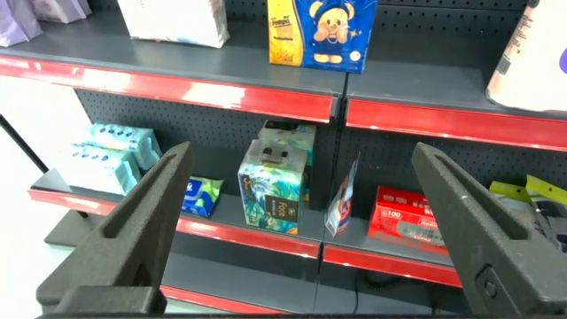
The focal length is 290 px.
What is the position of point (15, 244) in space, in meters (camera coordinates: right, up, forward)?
(-1.180, -0.349, 1.265)

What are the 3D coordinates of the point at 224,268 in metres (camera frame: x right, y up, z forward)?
(-0.212, -0.364, 1.018)

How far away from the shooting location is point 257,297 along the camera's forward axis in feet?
3.130

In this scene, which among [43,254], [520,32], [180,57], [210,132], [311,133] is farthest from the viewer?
[43,254]

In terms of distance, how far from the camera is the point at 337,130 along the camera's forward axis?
794mm

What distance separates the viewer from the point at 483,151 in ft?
2.457

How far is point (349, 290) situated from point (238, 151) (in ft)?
1.912

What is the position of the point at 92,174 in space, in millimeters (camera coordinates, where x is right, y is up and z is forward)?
(-524, -27, 786)

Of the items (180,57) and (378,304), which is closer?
(180,57)

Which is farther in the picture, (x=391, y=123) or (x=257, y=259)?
(x=257, y=259)

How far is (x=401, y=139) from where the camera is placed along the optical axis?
0.775 m

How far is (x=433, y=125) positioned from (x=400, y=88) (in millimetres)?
76

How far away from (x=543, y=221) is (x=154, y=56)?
936 millimetres

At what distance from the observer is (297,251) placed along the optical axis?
0.711 m

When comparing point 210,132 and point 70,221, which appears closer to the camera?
point 210,132

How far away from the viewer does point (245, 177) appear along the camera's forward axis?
24.15 inches

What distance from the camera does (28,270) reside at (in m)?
1.188

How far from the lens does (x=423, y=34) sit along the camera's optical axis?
24.13 inches

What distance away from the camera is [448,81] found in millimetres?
467

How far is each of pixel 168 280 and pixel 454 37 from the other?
3.521 feet

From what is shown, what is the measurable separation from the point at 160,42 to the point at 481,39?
0.651m

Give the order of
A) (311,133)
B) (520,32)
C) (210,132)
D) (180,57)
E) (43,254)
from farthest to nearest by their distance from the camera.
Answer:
(43,254) > (210,132) > (311,133) > (180,57) > (520,32)

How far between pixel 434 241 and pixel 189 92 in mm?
607
